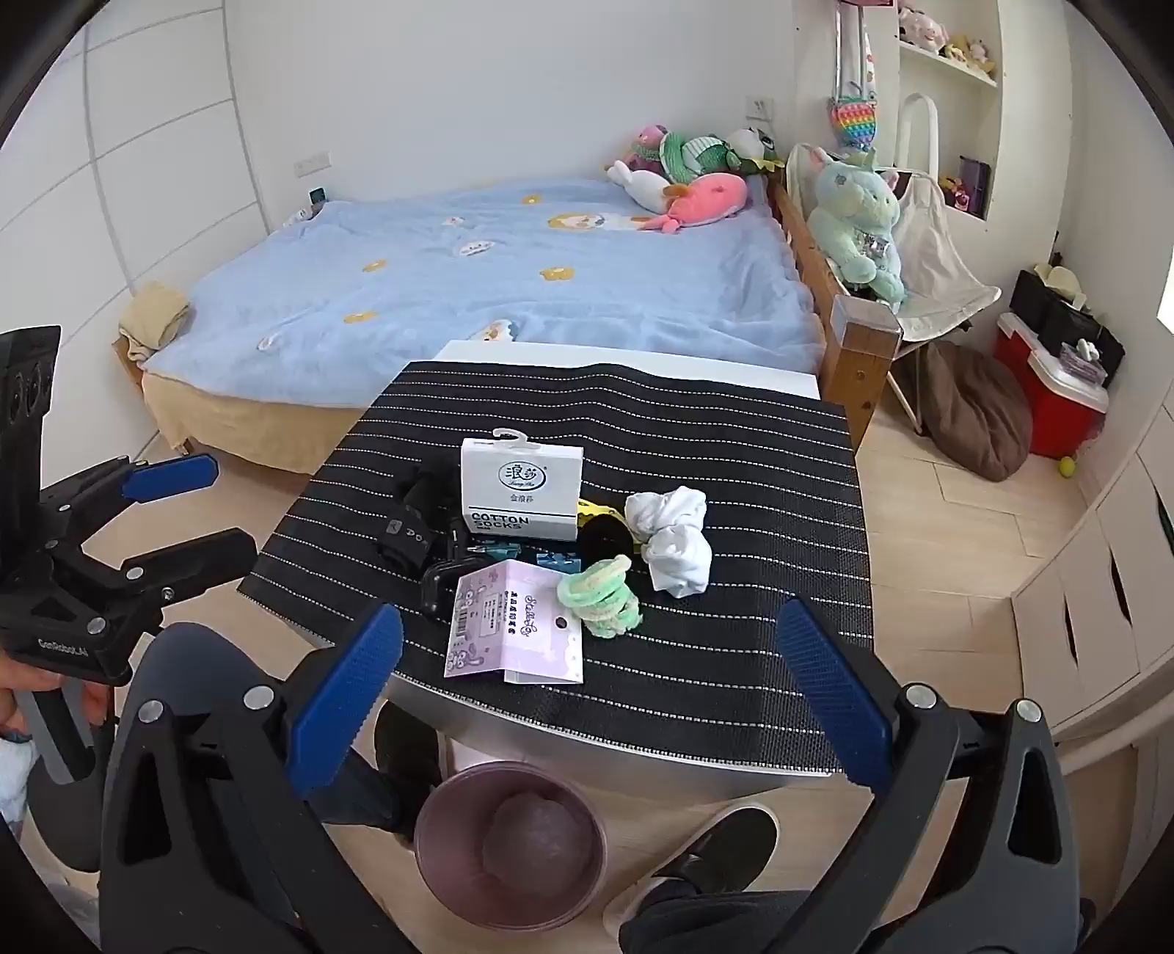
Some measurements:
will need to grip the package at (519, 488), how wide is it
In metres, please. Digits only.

0.065

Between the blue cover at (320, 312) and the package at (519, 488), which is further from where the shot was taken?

blue cover

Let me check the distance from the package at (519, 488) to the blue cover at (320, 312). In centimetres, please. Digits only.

78.3

